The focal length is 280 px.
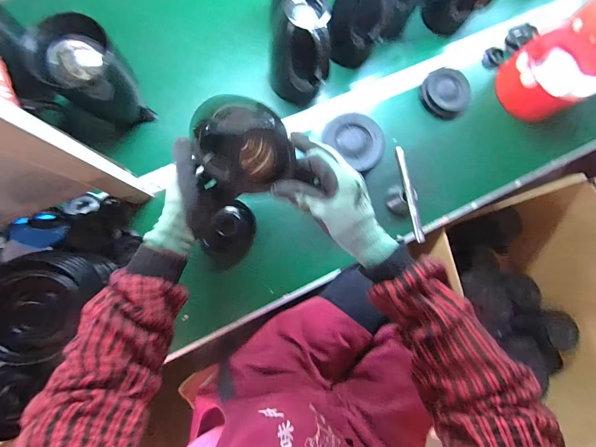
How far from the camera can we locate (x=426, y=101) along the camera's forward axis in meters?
0.700

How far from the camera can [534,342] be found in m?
0.868

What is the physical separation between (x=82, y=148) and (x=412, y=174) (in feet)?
2.215

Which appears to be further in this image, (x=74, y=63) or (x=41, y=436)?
(x=74, y=63)

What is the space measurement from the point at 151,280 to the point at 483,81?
0.902 metres

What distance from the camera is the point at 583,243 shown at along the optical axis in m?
0.826

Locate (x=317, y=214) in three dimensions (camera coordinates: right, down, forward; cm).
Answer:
(2.3, -1.1, 32.8)

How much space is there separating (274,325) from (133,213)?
0.365 m

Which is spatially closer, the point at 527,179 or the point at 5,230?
the point at 5,230

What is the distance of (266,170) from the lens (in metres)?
0.340

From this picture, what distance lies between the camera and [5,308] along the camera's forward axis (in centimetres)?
38.9

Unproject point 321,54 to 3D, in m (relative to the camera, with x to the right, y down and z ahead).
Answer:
(0.042, -0.300, 0.506)

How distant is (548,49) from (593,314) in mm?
773

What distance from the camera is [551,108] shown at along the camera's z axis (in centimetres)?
66.2

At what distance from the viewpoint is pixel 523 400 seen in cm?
28.6

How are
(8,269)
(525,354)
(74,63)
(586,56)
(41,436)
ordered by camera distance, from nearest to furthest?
(41,436) → (8,269) → (74,63) → (586,56) → (525,354)

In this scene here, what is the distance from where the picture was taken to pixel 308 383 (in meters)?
0.486

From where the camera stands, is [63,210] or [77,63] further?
[63,210]

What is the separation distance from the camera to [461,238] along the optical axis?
1053mm

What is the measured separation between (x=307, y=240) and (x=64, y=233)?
49.0cm

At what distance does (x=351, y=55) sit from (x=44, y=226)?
749 millimetres

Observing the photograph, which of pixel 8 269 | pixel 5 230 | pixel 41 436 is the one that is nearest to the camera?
pixel 41 436

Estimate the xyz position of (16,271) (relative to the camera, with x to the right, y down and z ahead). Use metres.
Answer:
(-0.395, 0.067, 0.399)
